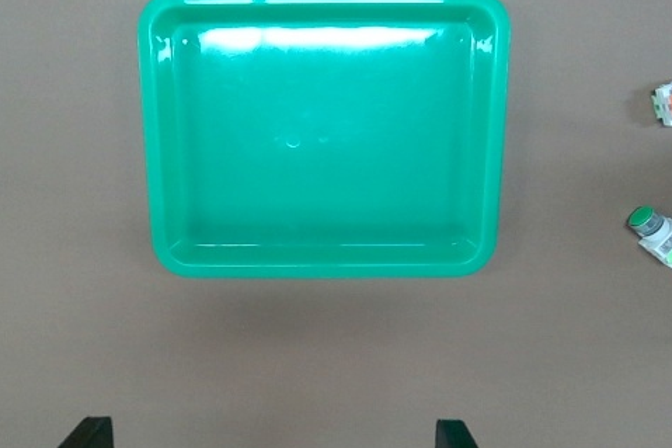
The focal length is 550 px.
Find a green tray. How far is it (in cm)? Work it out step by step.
Pixel: (326, 124)
Edges: (145, 134), (502, 134)
Span in pixels = 502 − 145 = 357 px
Physical span ≈ 33.0 cm
Distance from the camera = focal length × physical span ÷ span in pixels = 550 × 33.0 ÷ 357 = 50.8 cm
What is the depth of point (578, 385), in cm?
59.0
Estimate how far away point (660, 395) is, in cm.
59.4
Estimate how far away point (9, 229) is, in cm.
55.1
